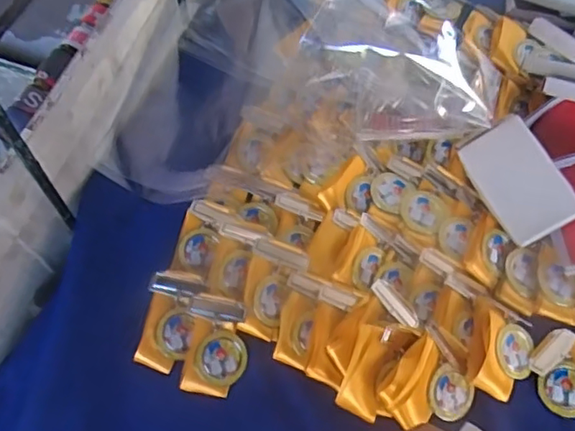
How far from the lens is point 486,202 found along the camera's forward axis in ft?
1.46

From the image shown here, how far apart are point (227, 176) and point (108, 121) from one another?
0.347 feet

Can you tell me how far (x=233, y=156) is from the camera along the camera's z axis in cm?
47.8

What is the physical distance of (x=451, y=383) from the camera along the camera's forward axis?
1.299 ft

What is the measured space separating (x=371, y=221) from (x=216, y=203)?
0.410 feet

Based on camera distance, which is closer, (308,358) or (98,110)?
(308,358)

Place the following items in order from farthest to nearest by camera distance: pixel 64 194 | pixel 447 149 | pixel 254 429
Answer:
1. pixel 447 149
2. pixel 64 194
3. pixel 254 429

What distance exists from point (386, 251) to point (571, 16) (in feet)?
1.01

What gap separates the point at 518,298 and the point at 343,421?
16.2cm

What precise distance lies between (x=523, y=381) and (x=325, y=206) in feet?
0.64

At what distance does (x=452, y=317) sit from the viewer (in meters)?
0.41

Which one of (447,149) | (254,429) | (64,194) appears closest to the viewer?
(254,429)

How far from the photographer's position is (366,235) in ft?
1.42

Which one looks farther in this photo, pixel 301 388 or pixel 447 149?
pixel 447 149

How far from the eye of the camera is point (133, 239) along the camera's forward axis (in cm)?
43.0

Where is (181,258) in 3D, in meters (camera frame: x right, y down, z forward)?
(-0.081, 0.033, 0.434)

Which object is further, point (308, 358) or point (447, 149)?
point (447, 149)

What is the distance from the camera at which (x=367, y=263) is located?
42.9 centimetres

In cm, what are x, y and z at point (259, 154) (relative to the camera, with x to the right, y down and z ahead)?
(-2.4, -5.2, 48.0)

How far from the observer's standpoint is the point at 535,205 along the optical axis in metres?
0.43

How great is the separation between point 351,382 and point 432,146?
0.21 m

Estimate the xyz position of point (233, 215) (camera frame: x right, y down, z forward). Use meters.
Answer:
(-0.043, 0.000, 0.452)

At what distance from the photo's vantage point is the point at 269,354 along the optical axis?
411 millimetres
